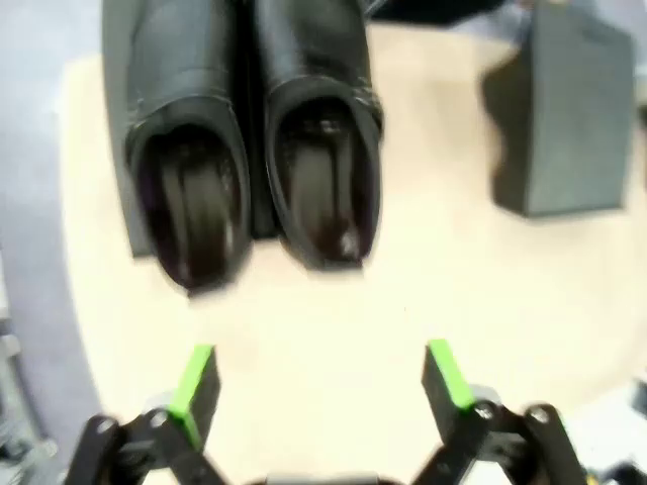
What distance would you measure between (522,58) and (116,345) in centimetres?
53.2

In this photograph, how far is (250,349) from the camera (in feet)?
1.24

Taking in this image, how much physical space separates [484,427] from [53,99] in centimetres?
154.4

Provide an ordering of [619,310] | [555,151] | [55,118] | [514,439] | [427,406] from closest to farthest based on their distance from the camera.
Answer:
[514,439] < [555,151] < [427,406] < [619,310] < [55,118]

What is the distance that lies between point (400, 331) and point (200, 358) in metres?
0.32

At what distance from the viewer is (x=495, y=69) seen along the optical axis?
1.173 feet

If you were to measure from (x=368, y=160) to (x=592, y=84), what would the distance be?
0.33 metres

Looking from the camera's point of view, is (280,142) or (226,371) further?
(226,371)

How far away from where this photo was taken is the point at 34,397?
1.12 metres

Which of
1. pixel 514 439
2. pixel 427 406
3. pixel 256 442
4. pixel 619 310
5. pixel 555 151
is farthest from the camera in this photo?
pixel 619 310

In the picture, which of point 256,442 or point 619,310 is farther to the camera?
point 619,310

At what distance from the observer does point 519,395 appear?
0.46 m

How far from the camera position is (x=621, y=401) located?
650 mm

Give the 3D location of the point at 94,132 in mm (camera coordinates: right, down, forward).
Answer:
(-243, -122, 324)

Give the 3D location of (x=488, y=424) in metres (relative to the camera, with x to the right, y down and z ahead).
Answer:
(0.048, 0.051, 0.089)

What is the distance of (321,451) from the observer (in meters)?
0.41

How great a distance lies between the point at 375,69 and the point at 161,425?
38.8 cm

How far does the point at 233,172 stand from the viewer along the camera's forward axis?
201 mm

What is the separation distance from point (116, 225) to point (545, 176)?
455 millimetres

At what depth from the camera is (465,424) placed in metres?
0.09

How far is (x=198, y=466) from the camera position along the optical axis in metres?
0.08

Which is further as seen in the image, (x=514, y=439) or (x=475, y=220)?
(x=475, y=220)

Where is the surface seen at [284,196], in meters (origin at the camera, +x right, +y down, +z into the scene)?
(-0.023, -0.030, 0.213)
